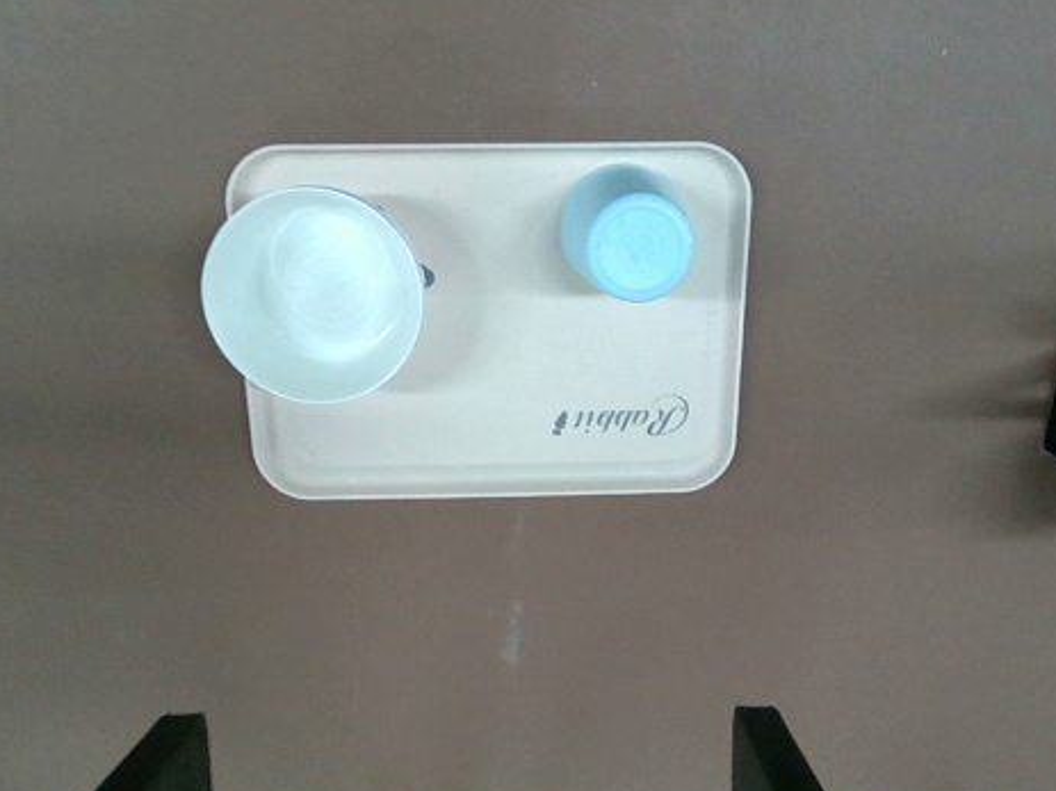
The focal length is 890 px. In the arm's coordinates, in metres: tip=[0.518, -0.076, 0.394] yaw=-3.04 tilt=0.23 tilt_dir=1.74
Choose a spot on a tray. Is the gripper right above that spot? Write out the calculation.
Tray: at (541, 384)
Going straight down, the gripper lands at: (502, 292)
Offset right in the picture ≈ 0.023 m
Offset up in the picture ≈ -0.060 m
Picture right, in the arm's axes = (cos(yaw), sin(yaw)) = (cos(-3.04), sin(-3.04)) = (-0.995, -0.101)
Picture up, in the arm's axes = (-sin(yaw), cos(yaw)) = (0.101, -0.995)
Move = offset right * picture right + offset up * picture up = 0.023 * (-0.995, -0.101) + (-0.060) * (0.101, -0.995) = (-0.029, 0.057) m
Goal = tip + move = (0.518, -0.076) + (-0.029, 0.057) = (0.489, -0.019) m
Distance to move = sqrt((-0.029)^2 + 0.057^2) = 0.064 m
Lined up (within 0.02 m)? 0.064 >= 0.02, so no
